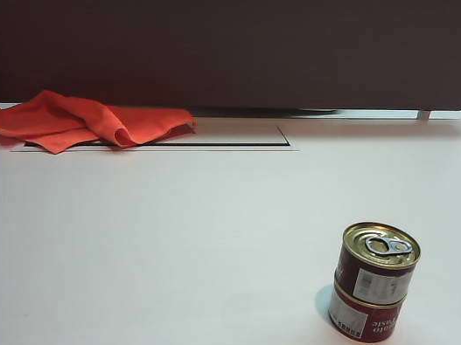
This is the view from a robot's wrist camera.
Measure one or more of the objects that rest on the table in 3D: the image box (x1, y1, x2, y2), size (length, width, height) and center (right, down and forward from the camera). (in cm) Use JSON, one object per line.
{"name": "tomato paste can", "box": [329, 282, 404, 342], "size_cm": [4.9, 1.4, 3.4], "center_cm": [9.6, 10.9, 27.6]}

